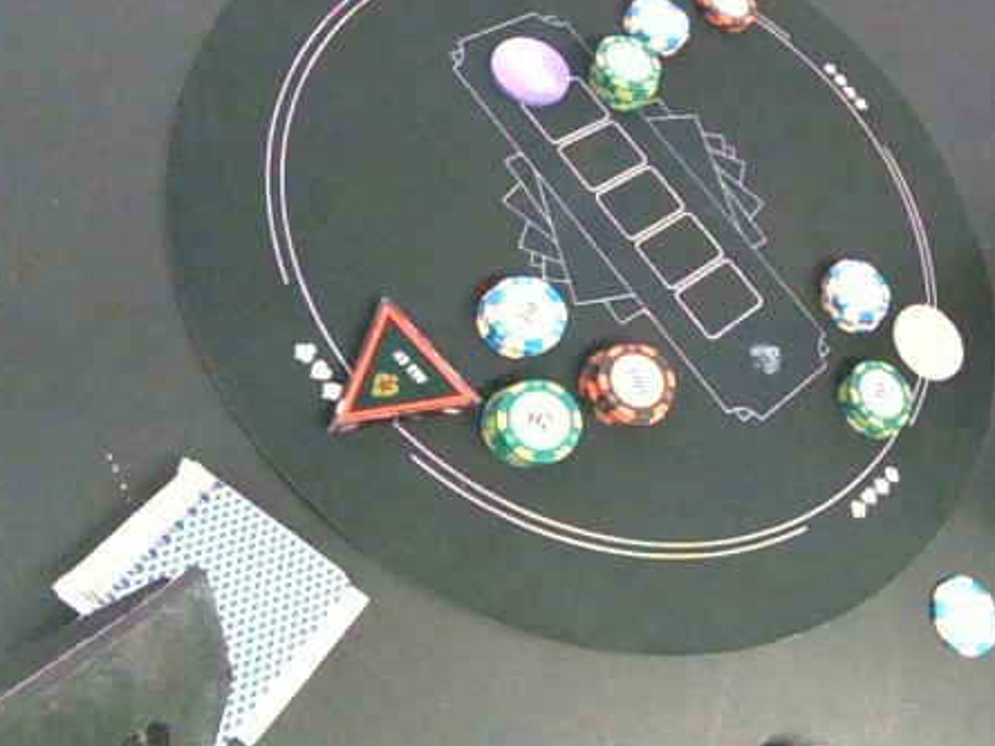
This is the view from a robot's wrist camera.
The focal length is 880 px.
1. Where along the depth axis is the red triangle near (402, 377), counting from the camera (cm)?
~39.9 centimetres
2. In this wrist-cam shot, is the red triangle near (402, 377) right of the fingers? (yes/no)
no
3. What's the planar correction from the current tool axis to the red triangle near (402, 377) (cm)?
left 10.2 centimetres, down 12.2 centimetres
